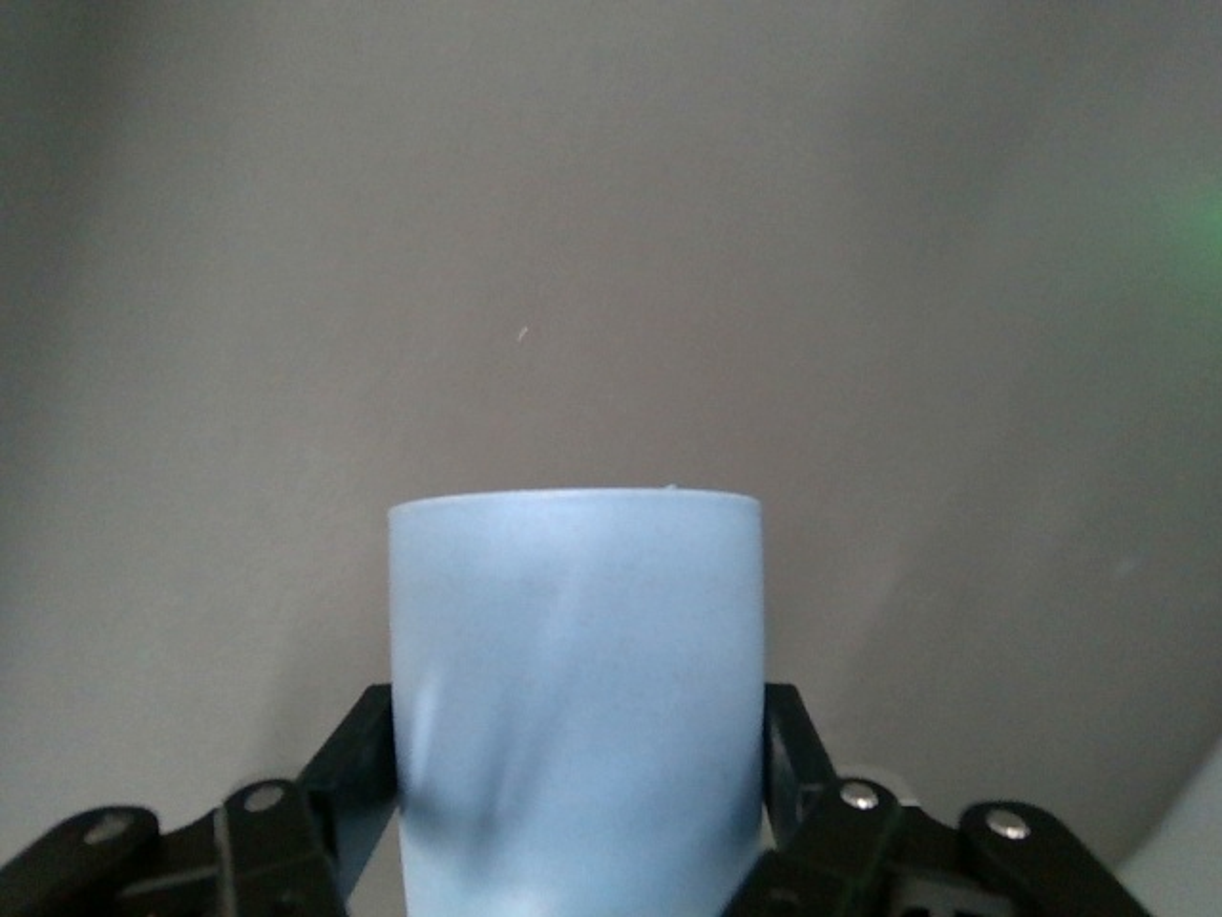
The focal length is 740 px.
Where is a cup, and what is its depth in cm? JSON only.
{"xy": [579, 629], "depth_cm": 11.3}
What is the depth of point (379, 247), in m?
0.51
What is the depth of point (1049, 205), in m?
0.52
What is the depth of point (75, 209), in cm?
49.1
